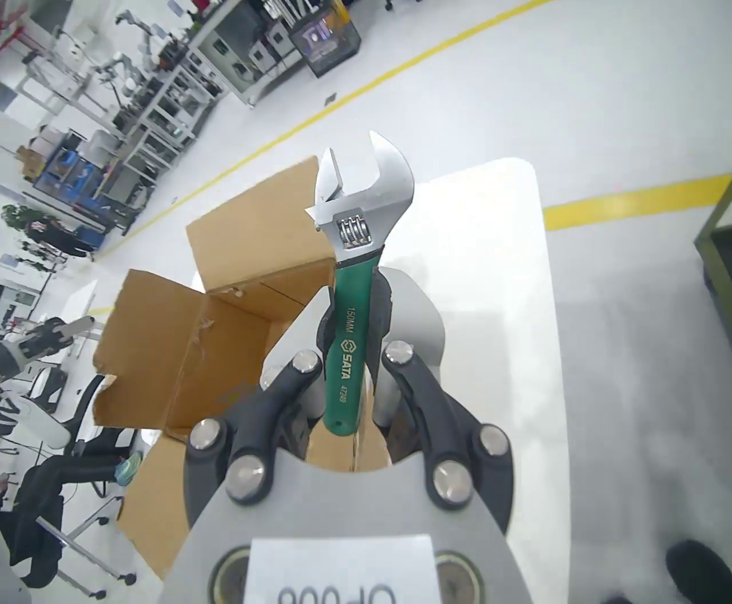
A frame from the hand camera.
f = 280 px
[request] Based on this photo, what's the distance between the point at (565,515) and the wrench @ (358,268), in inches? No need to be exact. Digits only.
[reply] 13
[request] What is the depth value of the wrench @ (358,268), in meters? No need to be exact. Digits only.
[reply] 0.12
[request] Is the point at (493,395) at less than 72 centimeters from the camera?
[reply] Yep
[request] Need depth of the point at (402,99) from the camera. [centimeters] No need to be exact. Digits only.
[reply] 166
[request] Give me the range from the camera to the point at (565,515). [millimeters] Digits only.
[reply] 245
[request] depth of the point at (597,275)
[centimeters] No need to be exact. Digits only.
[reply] 81
